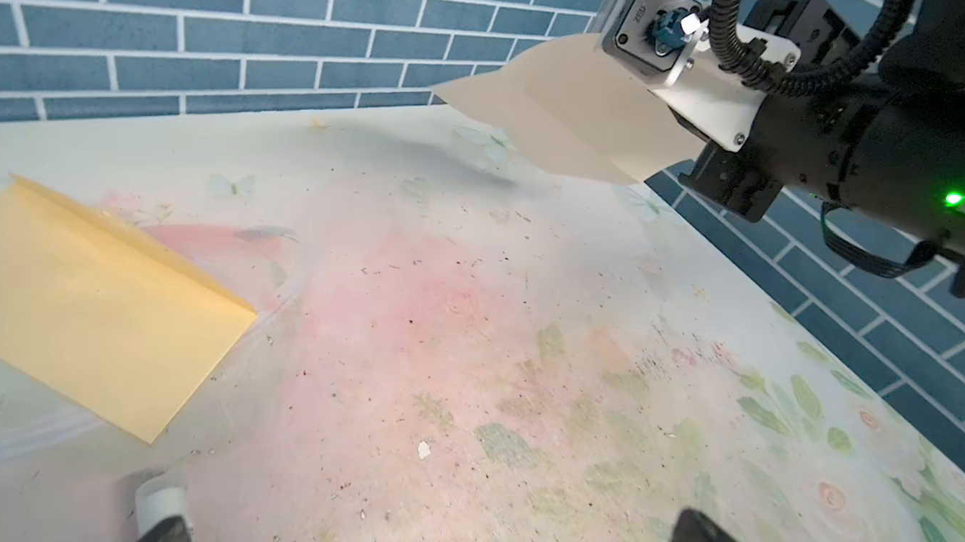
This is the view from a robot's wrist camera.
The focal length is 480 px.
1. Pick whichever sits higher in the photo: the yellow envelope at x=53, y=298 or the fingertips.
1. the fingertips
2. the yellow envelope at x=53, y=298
2
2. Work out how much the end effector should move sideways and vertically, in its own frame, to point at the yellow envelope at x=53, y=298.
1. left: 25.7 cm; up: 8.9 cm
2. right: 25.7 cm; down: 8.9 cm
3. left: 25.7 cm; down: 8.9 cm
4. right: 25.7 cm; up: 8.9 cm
3
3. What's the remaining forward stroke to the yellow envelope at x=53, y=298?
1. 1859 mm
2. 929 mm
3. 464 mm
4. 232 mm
4
